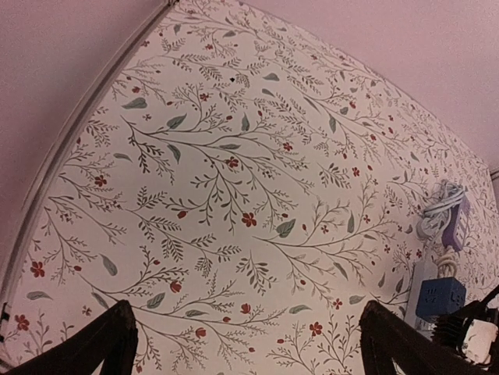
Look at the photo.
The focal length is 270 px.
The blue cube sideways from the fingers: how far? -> right 28.3 cm
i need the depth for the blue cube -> roughly 29.0 cm
